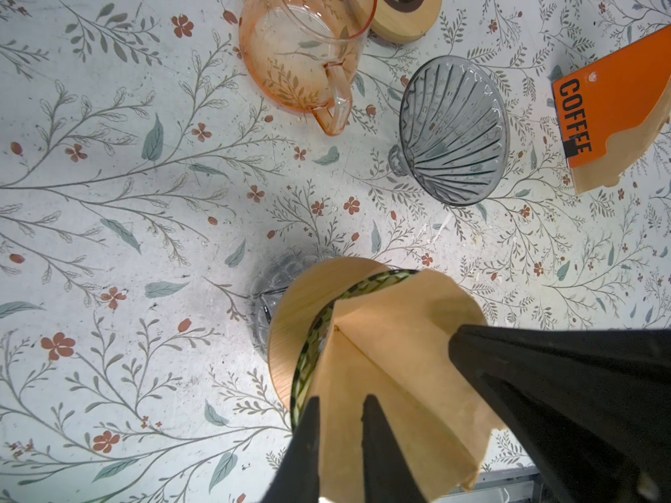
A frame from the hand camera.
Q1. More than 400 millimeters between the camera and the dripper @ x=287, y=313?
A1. No.

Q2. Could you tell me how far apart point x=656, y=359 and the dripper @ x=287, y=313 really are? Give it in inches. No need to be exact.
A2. 6 inches.

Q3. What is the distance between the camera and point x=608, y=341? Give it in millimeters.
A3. 87 millimeters.

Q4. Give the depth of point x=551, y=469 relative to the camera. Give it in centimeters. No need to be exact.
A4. 10 centimeters.

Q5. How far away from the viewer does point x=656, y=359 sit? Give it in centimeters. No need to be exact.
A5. 8 centimeters.

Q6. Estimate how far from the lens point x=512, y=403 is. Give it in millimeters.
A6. 108 millimeters.

